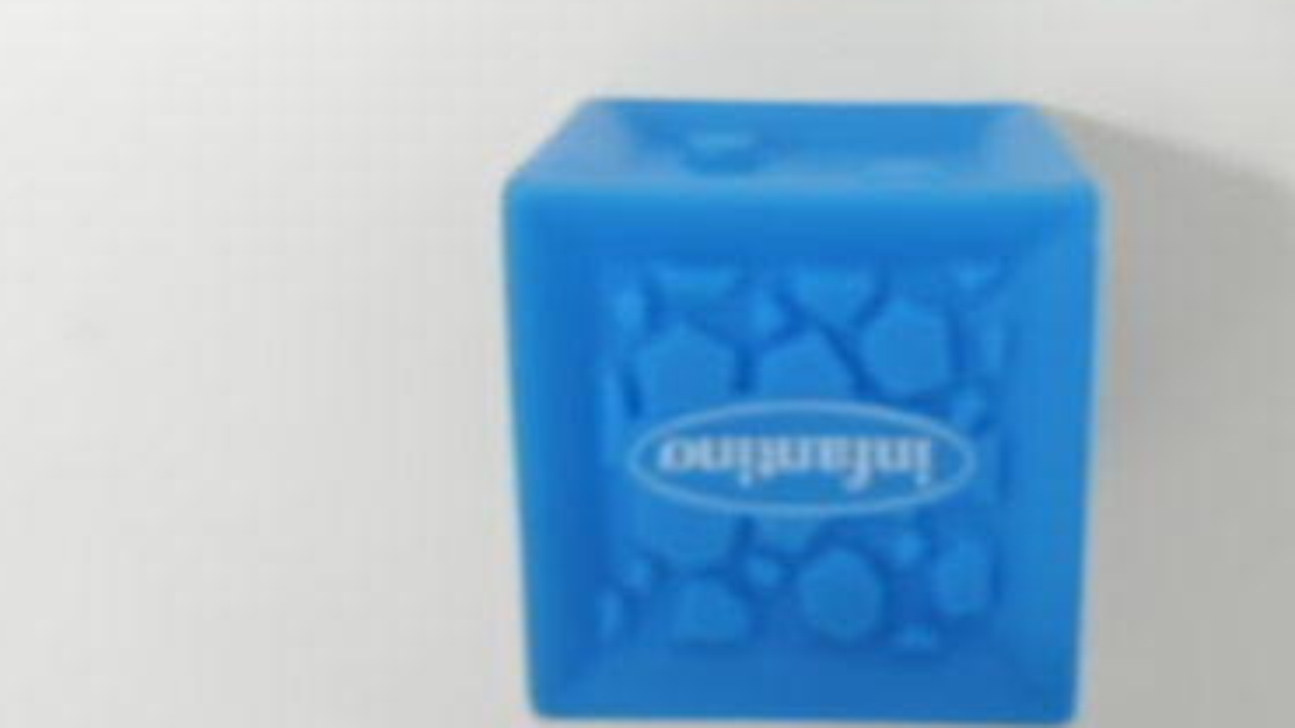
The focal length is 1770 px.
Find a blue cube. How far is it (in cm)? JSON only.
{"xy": [799, 323], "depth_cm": 16.5}
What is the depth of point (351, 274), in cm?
21.4
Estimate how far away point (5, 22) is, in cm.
20.5
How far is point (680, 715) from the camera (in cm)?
17.4
